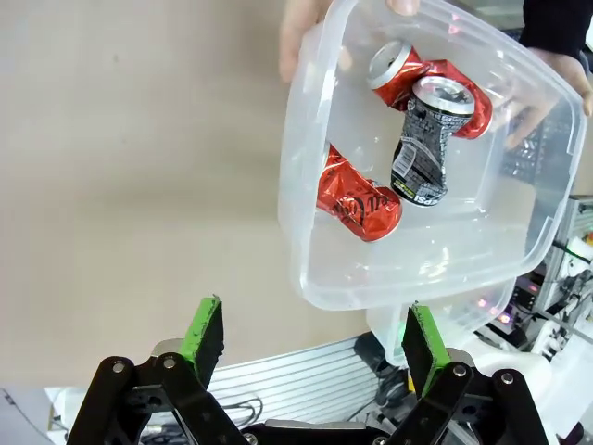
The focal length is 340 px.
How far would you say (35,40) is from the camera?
9.52 inches

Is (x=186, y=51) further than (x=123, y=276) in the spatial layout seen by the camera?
No

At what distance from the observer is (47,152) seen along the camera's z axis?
11.51 inches

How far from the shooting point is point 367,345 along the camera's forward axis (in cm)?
77.4

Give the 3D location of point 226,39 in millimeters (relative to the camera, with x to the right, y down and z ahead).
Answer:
(-79, -212, 333)

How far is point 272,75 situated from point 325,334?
0.404 meters

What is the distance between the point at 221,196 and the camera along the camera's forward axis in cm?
39.5

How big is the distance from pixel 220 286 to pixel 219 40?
30.6cm

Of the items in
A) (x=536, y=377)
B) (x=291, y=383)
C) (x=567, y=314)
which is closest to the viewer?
(x=536, y=377)

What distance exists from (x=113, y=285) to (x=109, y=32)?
0.298 m

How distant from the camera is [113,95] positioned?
30.5 cm

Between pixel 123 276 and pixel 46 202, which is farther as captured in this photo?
pixel 123 276

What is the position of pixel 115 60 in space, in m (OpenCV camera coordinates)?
(-0.195, -0.179, 0.293)

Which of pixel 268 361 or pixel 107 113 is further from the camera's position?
pixel 268 361

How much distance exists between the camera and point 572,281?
146.2cm

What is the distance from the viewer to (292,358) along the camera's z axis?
727 mm

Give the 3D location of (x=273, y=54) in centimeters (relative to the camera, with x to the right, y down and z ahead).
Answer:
(-2.7, -20.4, 36.0)

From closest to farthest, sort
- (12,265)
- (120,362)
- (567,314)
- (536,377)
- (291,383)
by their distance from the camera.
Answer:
(120,362) < (12,265) < (536,377) < (291,383) < (567,314)

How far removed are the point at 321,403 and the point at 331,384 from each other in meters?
0.076

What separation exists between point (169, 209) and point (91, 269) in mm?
125

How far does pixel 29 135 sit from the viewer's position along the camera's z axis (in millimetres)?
276

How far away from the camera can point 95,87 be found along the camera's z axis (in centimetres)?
29.4

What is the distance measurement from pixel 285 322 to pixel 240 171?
241 millimetres
